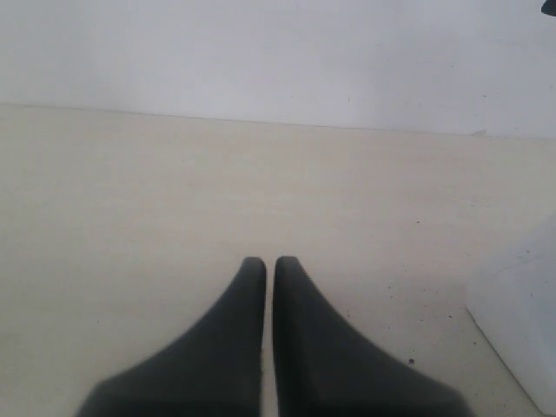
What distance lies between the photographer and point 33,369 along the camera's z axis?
315 mm

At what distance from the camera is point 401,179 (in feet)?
1.914

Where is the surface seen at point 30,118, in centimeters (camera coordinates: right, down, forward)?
(-37.8, -10.9, 66.5)

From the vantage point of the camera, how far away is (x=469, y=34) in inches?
24.86

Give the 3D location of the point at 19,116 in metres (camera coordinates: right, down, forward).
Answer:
(-0.397, -0.112, 0.669)

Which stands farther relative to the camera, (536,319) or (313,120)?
(313,120)

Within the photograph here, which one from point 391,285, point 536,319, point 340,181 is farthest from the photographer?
point 340,181

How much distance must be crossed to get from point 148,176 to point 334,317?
495 mm

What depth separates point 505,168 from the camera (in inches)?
24.90

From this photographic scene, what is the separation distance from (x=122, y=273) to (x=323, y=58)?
424 millimetres

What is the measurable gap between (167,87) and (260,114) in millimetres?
150

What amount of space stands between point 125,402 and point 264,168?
53.6 centimetres

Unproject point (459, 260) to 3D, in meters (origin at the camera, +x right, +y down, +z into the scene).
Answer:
(0.190, 0.074, 0.448)

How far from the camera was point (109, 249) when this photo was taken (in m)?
0.425

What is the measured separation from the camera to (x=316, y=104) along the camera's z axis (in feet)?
2.255

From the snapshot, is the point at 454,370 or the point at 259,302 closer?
the point at 259,302

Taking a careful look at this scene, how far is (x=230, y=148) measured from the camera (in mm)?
624

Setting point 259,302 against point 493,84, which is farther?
point 493,84

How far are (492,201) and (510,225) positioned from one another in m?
0.050

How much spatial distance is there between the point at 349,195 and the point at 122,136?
0.344 metres

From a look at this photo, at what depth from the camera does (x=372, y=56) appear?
2.113 ft

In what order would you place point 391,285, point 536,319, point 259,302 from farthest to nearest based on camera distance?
point 391,285
point 536,319
point 259,302

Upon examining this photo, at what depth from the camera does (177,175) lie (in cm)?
55.3
